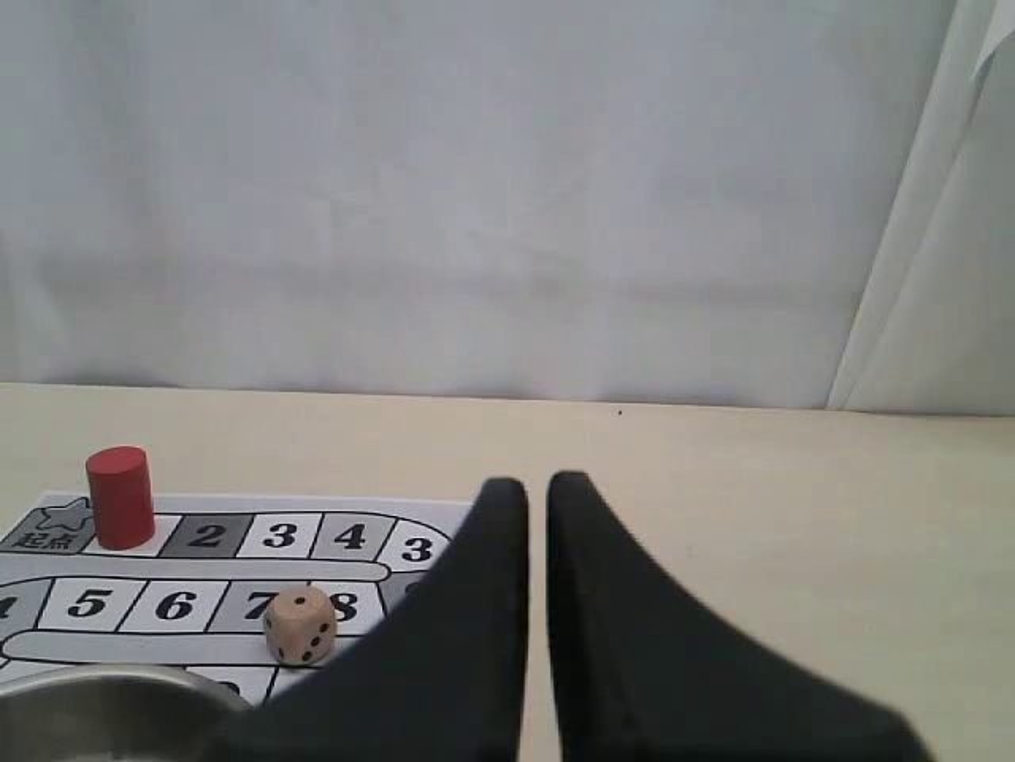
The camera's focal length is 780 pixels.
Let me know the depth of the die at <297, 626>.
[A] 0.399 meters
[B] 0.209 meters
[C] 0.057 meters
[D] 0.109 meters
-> [A]
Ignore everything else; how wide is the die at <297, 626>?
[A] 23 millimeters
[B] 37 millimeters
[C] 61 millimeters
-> [B]
